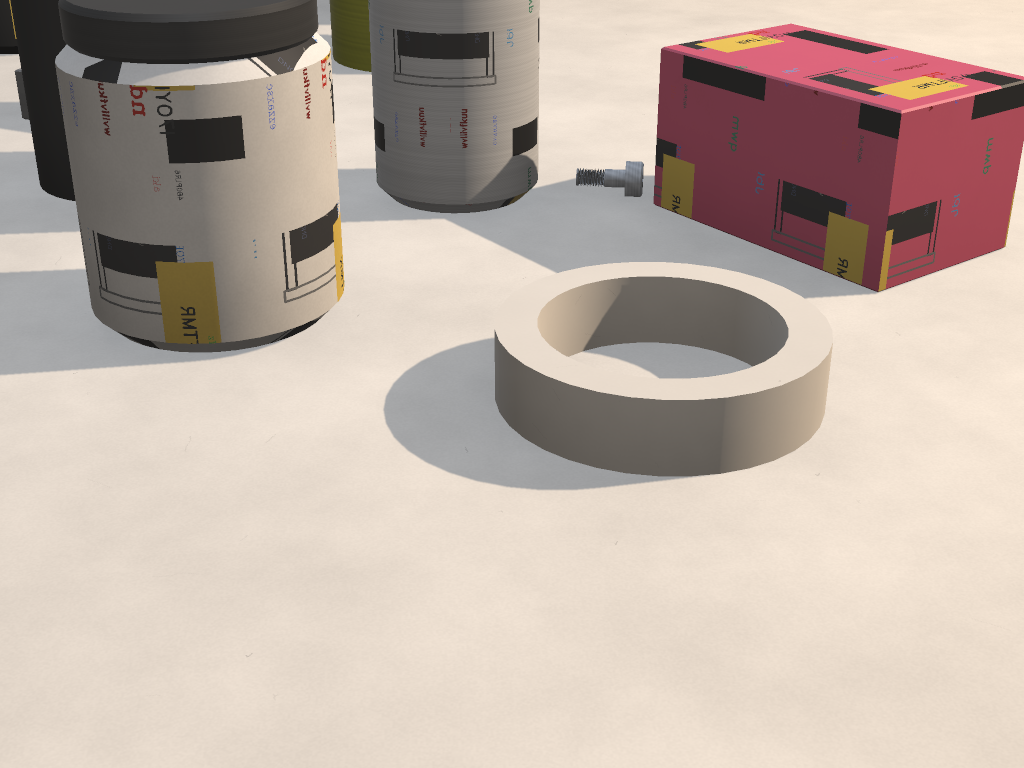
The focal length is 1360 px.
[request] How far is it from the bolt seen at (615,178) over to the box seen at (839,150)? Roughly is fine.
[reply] 12 centimeters
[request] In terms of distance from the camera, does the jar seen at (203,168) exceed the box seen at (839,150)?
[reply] Nope
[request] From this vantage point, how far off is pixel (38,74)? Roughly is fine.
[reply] 57 centimeters
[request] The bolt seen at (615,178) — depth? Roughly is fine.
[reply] 59 centimeters
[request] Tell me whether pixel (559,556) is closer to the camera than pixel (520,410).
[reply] Yep
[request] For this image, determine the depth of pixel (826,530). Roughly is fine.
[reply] 36 centimeters
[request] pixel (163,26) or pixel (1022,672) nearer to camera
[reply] Pixel (1022,672)
